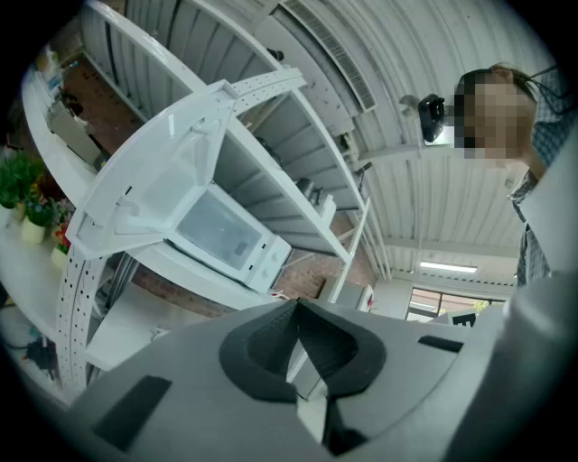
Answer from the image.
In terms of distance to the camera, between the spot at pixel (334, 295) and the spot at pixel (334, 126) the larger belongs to the spot at pixel (334, 126).
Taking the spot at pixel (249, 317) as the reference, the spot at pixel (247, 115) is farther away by 0.65 m.
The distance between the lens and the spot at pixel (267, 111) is 0.64 m.
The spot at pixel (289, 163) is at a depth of 0.95 m.
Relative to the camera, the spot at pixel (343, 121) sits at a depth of 1.05 m.
